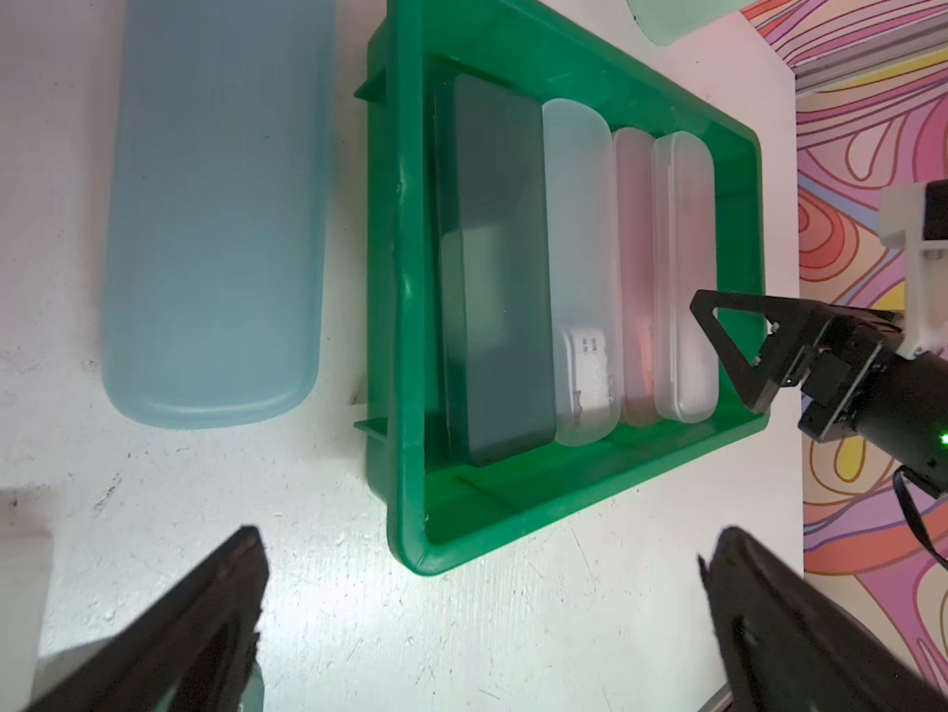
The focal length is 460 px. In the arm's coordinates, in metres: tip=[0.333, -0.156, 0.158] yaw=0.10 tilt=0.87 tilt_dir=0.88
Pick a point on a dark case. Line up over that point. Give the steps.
Dark case: at (498, 317)
Spot straight below the gripper: (275, 441)
Error right in the image: about 0.107 m
Error up in the image: about 0.053 m
Image right, in the arm's axes = (cos(yaw), sin(yaw)) = (cos(0.10), sin(0.10)) = (0.995, 0.100)
Image up, in the arm's axes = (-sin(yaw), cos(yaw)) = (-0.100, 0.995)
Move = error right * image right + error up * image up = 0.107 * (0.995, 0.100) + 0.053 * (-0.100, 0.995) = (0.101, 0.063) m
Target = tip + move = (0.333, -0.156) + (0.101, 0.063) = (0.434, -0.093) m
Distance to move = sqrt(0.101^2 + 0.063^2) = 0.119 m
Lined up already (within 0.02 m)? 0.119 >= 0.02, so no
